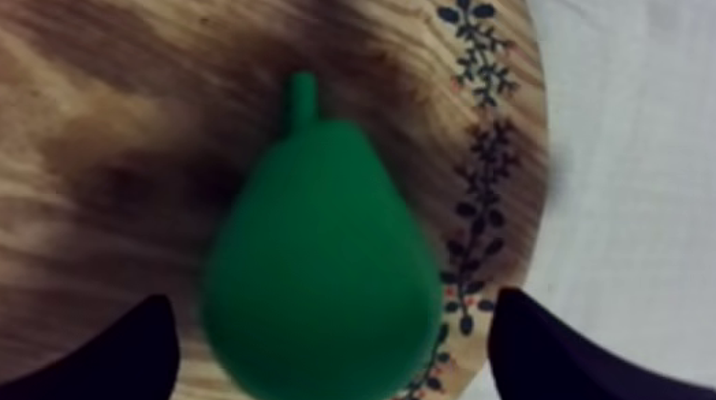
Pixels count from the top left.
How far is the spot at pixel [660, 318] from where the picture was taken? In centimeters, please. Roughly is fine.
22

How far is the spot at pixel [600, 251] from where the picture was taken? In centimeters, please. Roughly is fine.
20

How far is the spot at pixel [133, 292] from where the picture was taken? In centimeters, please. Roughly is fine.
16

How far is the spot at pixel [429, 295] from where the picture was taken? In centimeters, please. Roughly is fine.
13

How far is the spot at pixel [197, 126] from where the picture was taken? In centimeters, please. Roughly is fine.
15

